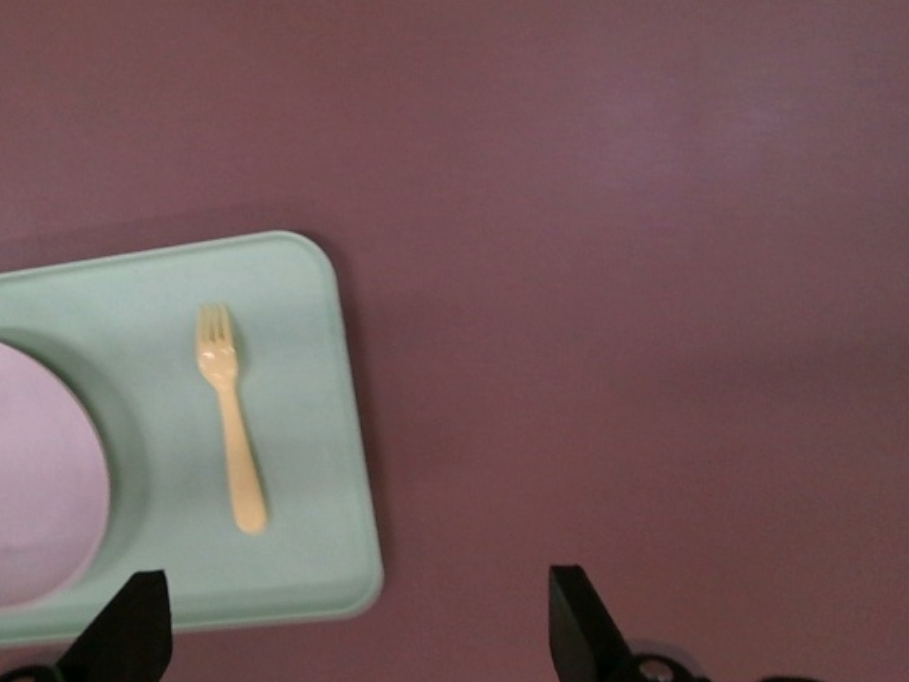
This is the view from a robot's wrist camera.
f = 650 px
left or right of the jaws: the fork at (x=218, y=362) left
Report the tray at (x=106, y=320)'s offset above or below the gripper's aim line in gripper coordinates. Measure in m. up 0.045 m
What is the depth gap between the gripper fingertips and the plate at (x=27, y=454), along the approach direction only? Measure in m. 0.274 m
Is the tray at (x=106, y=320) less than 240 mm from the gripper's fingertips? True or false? false
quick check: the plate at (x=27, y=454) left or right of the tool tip left
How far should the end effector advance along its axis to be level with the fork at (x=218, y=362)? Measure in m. 0.255 m
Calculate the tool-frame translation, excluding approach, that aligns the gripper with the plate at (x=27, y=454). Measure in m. left 0.243 m, then down 0.047 m
